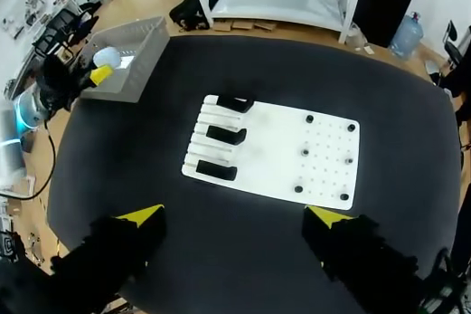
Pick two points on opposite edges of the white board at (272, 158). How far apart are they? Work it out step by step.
Physical size ≈ 15.6 cm
Edges: (265, 196), (283, 107)
Size in the image = √((283 − 265)² + (196 − 107)²) = 91 px
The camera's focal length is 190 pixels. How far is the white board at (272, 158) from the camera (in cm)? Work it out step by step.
Distance from the camera = focal length × physical size / size in the image = 190 × 15.6 / 91 = 32.6 cm
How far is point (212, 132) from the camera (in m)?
0.308
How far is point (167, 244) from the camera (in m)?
0.289
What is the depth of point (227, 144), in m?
0.325
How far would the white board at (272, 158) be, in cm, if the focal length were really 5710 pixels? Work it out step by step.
Distance from the camera = focal length × physical size / size in the image = 5710 × 15.6 / 91 = 978.9 cm
